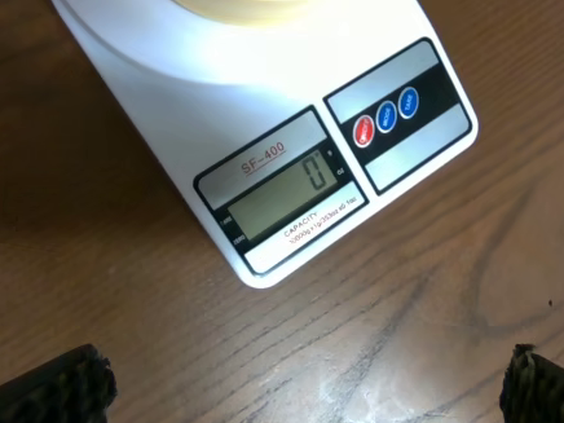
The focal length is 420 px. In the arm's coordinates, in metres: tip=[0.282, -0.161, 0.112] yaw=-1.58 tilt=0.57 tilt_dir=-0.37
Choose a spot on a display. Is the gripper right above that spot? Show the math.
Display: pixel (281, 195)
Going straight down, the gripper lands at: (256, 312)
Offset right in the image ≈ 0.008 m
Offset up in the image ≈ 0.056 m
Image right, in the arm's axes = (cos(yaw), sin(yaw)) = (cos(-1.58), sin(-1.58)) = (-0.009, -1.000)
Image up, in the arm's axes = (-sin(yaw), cos(yaw)) = (1.000, -0.009)
Move = offset right · image right + offset up · image up = 0.008 · (-0.009, -1.000) + 0.056 · (1.000, -0.009) = (0.056, -0.009) m
Goal = tip + move = (0.282, -0.161) + (0.056, -0.009) = (0.338, -0.170) m
Distance to move = √(0.056² + (-0.009)²) = 0.057 m
Lined up (within 0.02 m)? 0.057 ≥ 0.02, so no
